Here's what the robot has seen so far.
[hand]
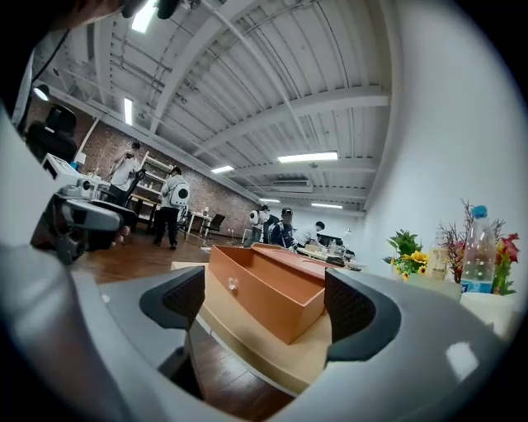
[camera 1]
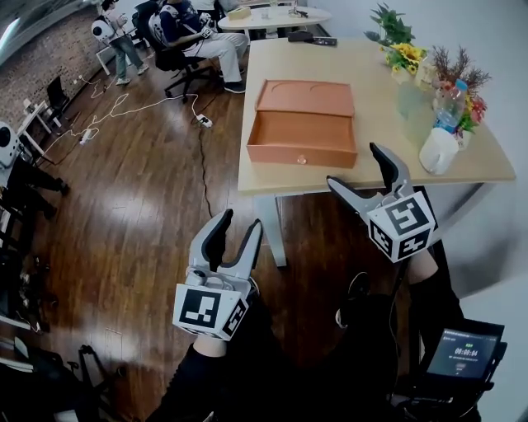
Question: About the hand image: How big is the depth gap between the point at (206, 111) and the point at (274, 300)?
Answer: about 2.14 metres

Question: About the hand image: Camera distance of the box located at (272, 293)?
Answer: about 0.13 metres

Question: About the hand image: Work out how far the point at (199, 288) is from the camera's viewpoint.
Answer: about 0.09 metres

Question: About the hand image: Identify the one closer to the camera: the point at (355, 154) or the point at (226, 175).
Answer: the point at (355, 154)

